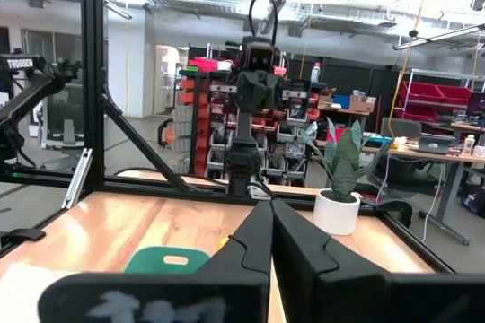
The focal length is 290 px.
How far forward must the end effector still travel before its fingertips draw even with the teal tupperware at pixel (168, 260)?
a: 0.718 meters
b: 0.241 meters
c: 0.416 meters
b: 0.241 meters
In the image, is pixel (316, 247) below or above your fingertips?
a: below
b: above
a: below
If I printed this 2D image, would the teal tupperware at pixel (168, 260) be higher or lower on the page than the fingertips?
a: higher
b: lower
b: lower
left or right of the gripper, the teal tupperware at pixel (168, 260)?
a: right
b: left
b: left
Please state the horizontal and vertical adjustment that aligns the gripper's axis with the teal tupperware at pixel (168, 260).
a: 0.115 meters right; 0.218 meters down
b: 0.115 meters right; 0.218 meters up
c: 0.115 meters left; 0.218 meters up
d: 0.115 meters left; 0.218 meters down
d: 0.115 meters left; 0.218 meters down
